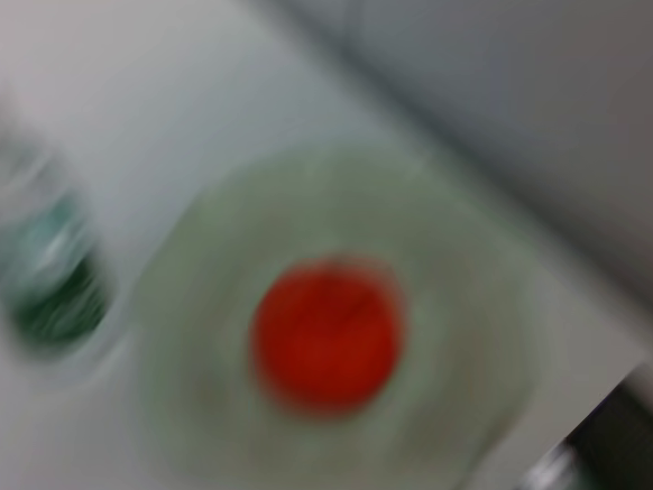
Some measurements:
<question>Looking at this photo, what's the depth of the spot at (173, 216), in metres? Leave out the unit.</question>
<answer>0.50</answer>
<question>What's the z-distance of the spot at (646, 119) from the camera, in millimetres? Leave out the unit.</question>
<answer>361</answer>
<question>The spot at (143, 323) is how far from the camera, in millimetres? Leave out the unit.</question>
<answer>408</answer>
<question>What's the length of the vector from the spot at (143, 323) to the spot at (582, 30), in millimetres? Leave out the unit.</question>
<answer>296</answer>
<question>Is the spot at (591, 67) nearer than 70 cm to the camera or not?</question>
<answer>Yes</answer>
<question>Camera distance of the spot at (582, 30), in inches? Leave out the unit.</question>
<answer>14</answer>
